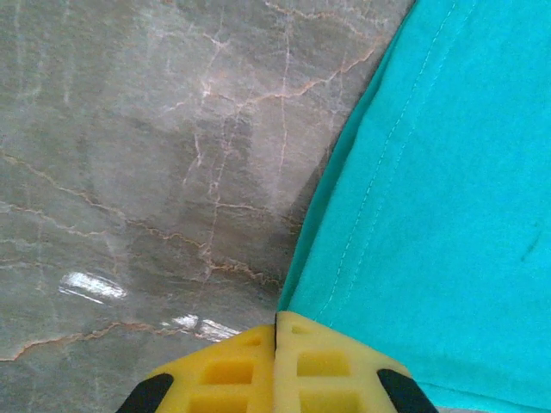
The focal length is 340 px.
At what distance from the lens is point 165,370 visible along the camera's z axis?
6.6cm

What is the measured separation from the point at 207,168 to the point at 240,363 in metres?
0.063

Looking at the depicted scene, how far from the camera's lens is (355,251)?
0.400ft

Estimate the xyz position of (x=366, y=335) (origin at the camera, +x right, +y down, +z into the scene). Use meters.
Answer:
(0.036, 0.048, 0.126)

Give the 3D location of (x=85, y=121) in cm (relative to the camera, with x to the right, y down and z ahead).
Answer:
(-5.7, -2.6, 10.2)

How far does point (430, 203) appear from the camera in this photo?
0.125m

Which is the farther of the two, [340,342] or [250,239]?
[250,239]

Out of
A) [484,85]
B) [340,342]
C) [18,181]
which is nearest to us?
[340,342]

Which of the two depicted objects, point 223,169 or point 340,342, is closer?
point 340,342

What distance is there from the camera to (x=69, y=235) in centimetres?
10.6

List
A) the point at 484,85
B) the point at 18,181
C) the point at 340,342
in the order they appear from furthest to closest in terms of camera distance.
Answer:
1. the point at 484,85
2. the point at 18,181
3. the point at 340,342

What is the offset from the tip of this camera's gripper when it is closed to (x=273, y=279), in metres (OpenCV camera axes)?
(0.000, -0.009, 0.028)

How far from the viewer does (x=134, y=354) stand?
0.116m

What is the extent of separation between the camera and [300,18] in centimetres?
10.9

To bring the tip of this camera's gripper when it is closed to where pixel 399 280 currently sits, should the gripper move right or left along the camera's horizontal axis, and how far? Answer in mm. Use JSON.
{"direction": "right", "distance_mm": 47}

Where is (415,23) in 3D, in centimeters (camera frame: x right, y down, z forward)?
(4.9, -6.3, 11.4)

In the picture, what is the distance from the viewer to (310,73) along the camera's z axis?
0.112m

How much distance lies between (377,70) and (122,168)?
0.297 feet

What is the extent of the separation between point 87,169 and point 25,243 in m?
0.030

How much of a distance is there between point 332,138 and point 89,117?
0.078 m

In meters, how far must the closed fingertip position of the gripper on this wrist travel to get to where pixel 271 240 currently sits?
0.034

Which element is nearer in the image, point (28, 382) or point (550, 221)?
point (28, 382)

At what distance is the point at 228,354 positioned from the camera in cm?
7.1

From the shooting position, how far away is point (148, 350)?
11.7cm

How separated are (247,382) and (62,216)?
0.253 feet

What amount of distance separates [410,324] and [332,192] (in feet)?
0.201

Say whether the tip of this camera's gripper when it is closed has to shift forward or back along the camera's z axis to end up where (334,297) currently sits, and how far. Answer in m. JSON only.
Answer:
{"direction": "forward", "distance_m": 0.028}
